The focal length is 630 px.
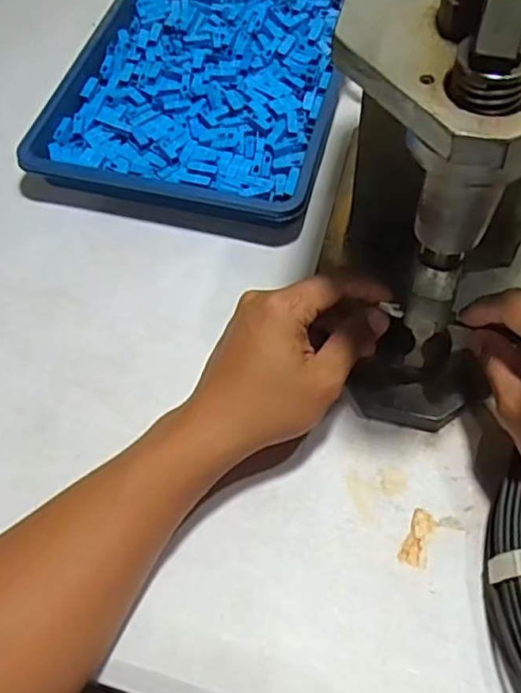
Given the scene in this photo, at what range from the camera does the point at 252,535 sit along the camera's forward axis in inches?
14.97

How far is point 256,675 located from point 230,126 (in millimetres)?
412

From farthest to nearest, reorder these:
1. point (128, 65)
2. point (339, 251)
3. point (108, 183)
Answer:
point (128, 65)
point (108, 183)
point (339, 251)

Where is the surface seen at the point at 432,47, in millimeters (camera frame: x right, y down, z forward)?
(72, -126, 262)

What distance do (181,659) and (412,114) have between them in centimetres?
29.5

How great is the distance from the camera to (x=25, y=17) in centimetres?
64.0

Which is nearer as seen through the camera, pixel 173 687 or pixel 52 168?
pixel 173 687

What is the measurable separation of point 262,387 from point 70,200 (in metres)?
0.28

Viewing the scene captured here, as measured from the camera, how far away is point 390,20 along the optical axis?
272mm

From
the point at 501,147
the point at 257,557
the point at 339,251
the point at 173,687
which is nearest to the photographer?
the point at 501,147

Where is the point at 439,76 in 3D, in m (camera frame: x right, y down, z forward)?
(0.072, -0.109, 0.253)

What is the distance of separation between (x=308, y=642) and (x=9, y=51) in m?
0.59

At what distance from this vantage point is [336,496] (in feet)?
1.28

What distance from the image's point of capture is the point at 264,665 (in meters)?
0.34

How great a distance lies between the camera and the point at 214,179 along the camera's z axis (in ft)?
1.64

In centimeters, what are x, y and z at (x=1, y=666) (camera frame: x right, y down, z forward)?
(-11.9, 14.7, 29.6)

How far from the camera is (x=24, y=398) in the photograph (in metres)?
0.43

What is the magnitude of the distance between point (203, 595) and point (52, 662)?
0.09 metres

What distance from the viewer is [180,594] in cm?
36.2

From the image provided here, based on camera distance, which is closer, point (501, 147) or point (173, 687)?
point (501, 147)

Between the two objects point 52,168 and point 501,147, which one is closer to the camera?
point 501,147

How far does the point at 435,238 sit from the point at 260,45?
35.5cm

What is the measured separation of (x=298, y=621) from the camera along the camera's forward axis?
354 mm
